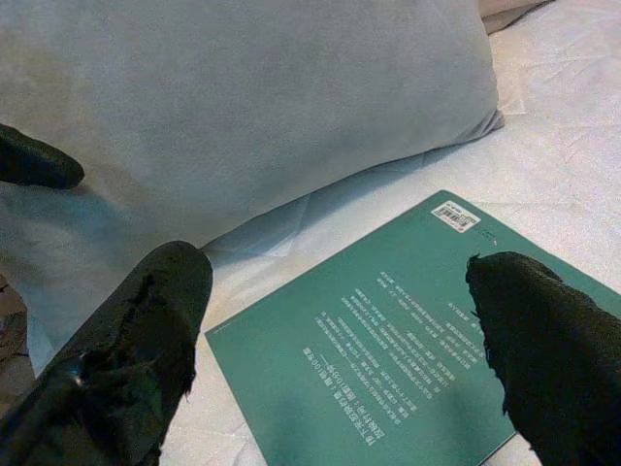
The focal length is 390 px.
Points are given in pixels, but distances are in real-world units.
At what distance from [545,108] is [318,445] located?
341 mm

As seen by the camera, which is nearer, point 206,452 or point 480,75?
point 206,452

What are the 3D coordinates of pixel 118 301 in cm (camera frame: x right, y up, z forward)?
(-3.4, -1.3, 7.0)

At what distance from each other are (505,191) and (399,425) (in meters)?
0.188

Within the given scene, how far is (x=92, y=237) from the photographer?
23.4 cm

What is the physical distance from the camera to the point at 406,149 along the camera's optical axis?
31.2 cm

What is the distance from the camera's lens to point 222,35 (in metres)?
0.222

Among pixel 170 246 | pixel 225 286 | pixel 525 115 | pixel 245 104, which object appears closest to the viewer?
pixel 170 246

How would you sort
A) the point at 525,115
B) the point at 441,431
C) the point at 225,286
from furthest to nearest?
the point at 525,115 → the point at 225,286 → the point at 441,431

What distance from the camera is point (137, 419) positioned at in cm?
6.3

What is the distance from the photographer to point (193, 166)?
23.4 cm

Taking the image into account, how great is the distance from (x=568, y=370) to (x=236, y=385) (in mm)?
198

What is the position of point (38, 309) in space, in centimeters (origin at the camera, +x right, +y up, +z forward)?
(-17.7, -5.2, 25.5)

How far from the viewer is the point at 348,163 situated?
29.1 cm

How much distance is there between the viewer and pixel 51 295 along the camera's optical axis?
0.823 feet

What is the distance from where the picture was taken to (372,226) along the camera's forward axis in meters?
0.293

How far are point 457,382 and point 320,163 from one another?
0.159 m

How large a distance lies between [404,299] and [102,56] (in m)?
0.217

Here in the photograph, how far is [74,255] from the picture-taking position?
0.238 m

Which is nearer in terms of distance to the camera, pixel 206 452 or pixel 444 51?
pixel 206 452

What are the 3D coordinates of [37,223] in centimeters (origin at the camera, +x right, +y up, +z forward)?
(-15.6, 0.3, 22.4)

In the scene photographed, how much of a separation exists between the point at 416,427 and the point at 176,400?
0.522ft

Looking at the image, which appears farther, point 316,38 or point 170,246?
point 316,38
